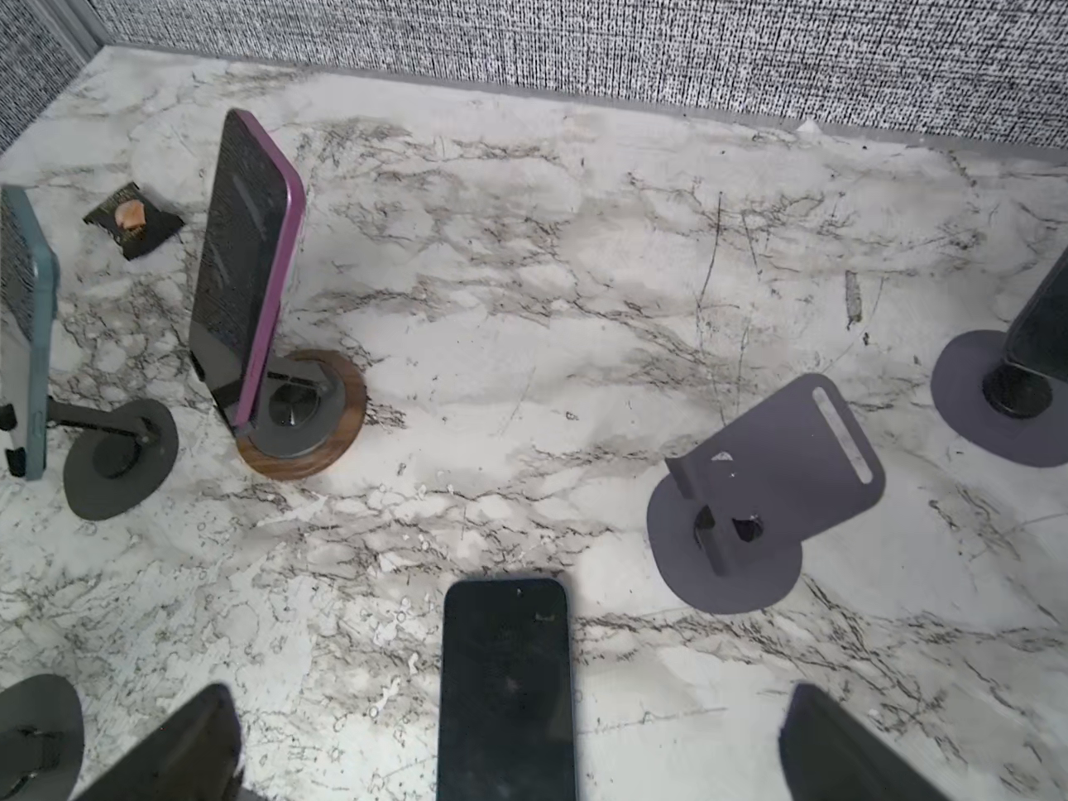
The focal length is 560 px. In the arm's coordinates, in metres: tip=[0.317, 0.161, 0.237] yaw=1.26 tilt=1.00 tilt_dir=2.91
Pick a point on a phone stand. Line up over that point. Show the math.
Phone stand: at (771, 480)
Going straight down, the gripper lands at: (569, 744)
Gap right in the image ≈ 0.099 m
Gap up in the image ≈ 0.098 m
Image right, in the arm's axes = (cos(yaw), sin(yaw)) = (cos(1.26), sin(1.26)) = (0.306, 0.952)
Image up, in the arm's axes = (-sin(yaw), cos(yaw)) = (-0.952, 0.306)
Move = gap right × image right + gap up × image up = 0.099 × (0.306, 0.952) + 0.098 × (-0.952, 0.306) = (-0.063, 0.124) m
New position = tip + move = (0.317, 0.161) + (-0.063, 0.124) = (0.254, 0.285) m
Distance to move = √((-0.063)² + 0.124²) = 0.139 m
Lined up before moving (within 0.02 m)? 0.139 ≥ 0.02, so no
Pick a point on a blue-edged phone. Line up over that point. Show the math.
Blue-edged phone: at (26, 252)
Going straight down, the gripper lands at: (569, 744)
Gap right in the image ≈ -0.242 m
Gap up in the image ≈ 0.184 m
Image right, in the arm's axes = (cos(yaw), sin(yaw)) = (cos(1.26), sin(1.26)) = (0.306, 0.952)
Image up, in the arm's axes = (-sin(yaw), cos(yaw)) = (-0.952, 0.306)
Move = gap right × image right + gap up × image up = -0.242 × (0.306, 0.952) + 0.184 × (-0.952, 0.306) = (-0.249, -0.174) m
New position = tip + move = (0.317, 0.161) + (-0.249, -0.174) = (0.068, -0.013) m
Distance to move = √((-0.249)² + (-0.174)²) = 0.304 m
Lined up before moving (within 0.02 m)? 0.304 ≥ 0.02, so no
